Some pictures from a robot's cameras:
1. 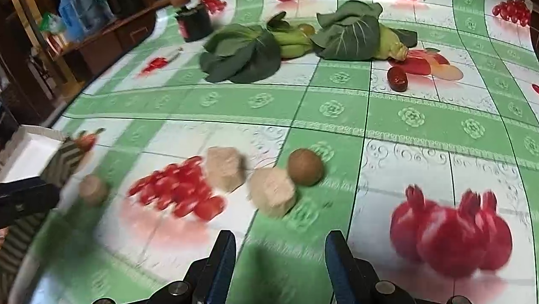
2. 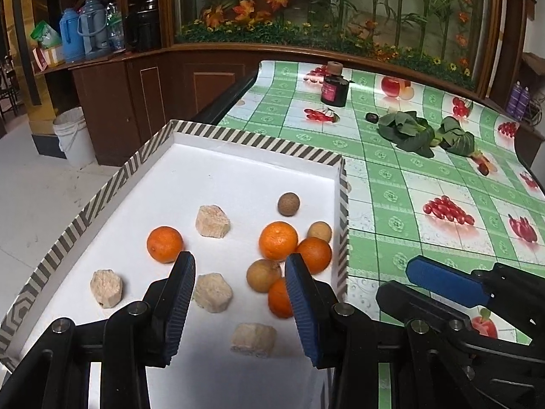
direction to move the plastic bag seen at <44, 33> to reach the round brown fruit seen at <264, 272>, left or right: right
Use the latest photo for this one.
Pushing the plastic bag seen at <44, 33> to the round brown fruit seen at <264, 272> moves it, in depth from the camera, closer
